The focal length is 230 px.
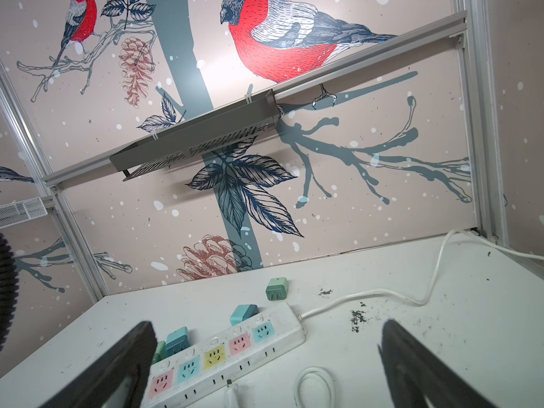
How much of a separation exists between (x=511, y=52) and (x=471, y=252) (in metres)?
0.337

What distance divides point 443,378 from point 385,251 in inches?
21.41

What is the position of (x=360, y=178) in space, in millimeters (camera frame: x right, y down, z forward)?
(227, -62, 593)

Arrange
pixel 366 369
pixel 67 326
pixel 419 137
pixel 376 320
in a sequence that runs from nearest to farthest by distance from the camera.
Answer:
pixel 366 369 → pixel 376 320 → pixel 419 137 → pixel 67 326

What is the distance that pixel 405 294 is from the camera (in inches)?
16.27

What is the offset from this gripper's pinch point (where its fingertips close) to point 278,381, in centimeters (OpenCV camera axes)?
(1.1, 19.1, 23.9)

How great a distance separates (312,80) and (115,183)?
674mm

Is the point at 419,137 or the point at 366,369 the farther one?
the point at 419,137

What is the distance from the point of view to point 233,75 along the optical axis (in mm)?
590

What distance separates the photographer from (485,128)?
480 millimetres

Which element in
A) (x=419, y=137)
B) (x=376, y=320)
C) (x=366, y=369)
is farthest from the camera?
(x=419, y=137)

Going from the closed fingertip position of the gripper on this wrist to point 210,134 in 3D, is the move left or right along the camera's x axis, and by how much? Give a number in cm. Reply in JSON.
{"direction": "left", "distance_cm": 12.4}

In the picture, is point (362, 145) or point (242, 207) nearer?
point (362, 145)

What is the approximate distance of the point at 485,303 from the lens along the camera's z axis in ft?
1.151

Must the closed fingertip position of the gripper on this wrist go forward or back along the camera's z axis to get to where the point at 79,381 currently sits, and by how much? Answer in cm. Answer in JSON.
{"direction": "back", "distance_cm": 3.2}

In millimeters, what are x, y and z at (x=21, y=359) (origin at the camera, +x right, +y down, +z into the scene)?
(-694, 403, 627)

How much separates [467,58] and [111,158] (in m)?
0.790

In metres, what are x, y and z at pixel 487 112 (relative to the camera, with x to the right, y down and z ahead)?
(0.437, -0.175, 0.468)

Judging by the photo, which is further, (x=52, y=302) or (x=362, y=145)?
(x=52, y=302)

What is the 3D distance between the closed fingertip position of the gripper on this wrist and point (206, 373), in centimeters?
32.8

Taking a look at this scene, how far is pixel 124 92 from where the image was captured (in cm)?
65.6

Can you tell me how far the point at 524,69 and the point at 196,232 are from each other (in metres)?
0.791

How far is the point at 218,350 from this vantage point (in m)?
0.381

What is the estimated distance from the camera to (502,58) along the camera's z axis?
0.411 m

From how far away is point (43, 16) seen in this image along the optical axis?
2.087 ft

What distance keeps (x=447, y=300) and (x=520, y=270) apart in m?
0.138

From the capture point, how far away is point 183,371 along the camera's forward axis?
0.362 meters
